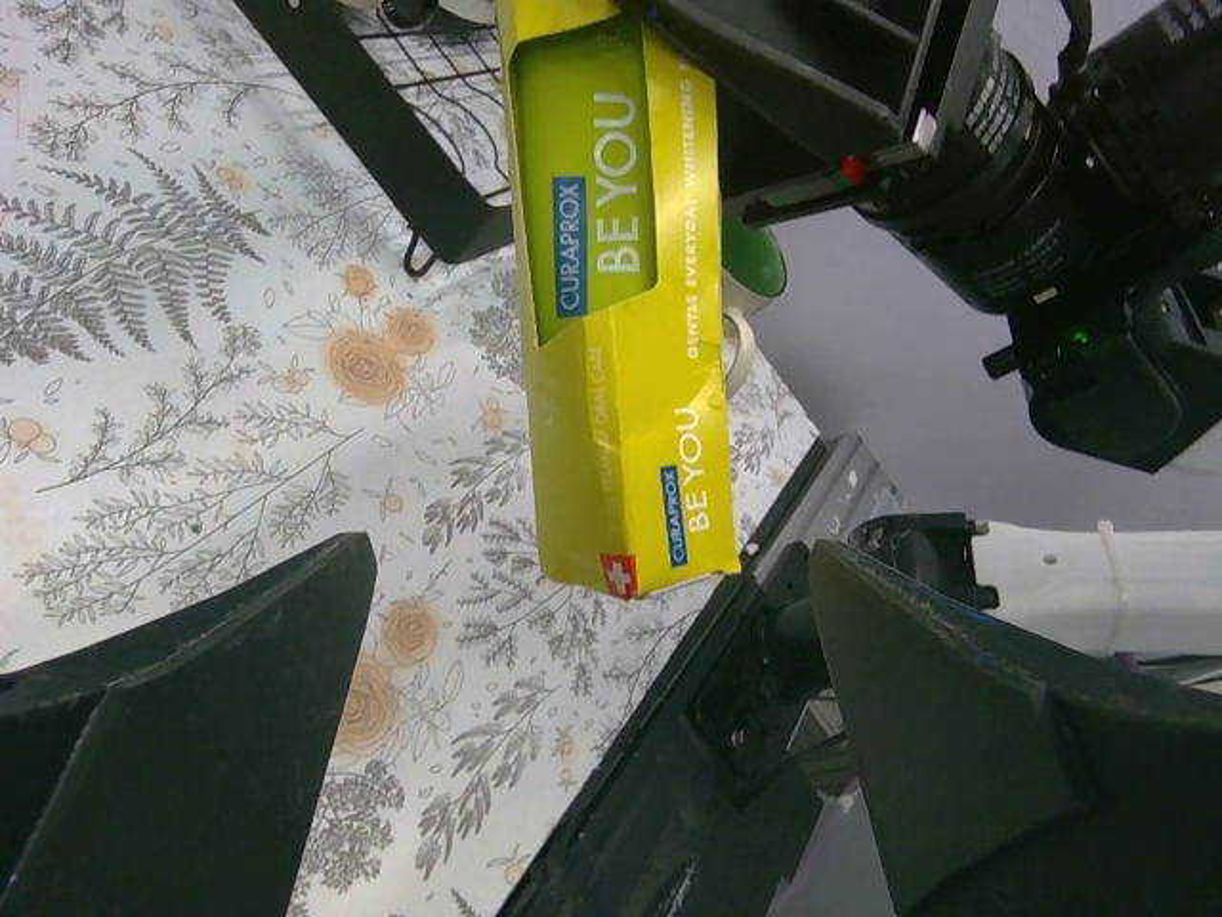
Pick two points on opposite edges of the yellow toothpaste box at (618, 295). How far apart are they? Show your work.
Actual size ≈ 4.5 cm
Edge pixels: (522, 303), (720, 287)
Size in the image = √((720 - 522)² + (303 - 287)²) = 199 px
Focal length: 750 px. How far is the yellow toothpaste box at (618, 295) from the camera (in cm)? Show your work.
Depth = focal length · actual size / size in the image = 750 · 4.5 / 199 = 17.0 cm
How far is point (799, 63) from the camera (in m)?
0.158
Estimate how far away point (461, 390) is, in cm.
42.8
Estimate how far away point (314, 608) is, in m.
0.121
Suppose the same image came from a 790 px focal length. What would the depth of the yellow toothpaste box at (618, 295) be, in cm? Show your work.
Depth = focal length · actual size / size in the image = 790 · 4.5 / 199 = 17.9 cm
